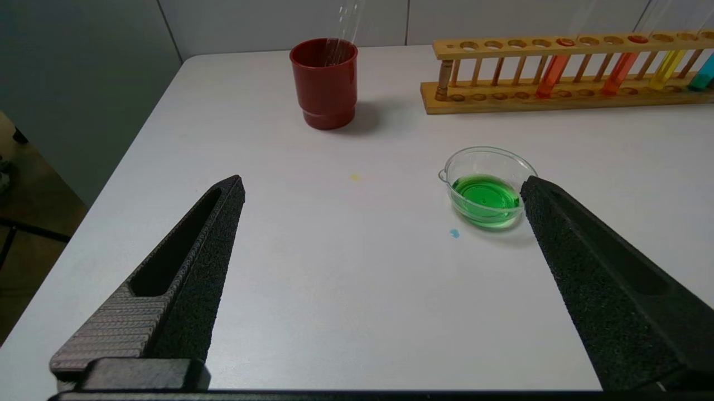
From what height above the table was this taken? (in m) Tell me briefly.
The camera is at 0.287 meters.

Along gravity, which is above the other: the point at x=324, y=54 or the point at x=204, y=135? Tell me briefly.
The point at x=324, y=54 is higher.

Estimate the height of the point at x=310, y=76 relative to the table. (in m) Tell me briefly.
It's 0.071 meters up.

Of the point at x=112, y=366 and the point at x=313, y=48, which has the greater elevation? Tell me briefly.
It's the point at x=112, y=366.

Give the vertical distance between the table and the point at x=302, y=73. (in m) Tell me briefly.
Its height is 0.073 meters.

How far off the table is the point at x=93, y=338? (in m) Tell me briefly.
It's 0.222 meters up.

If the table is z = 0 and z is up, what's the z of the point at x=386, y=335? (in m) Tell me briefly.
Its height is 0.000 meters.

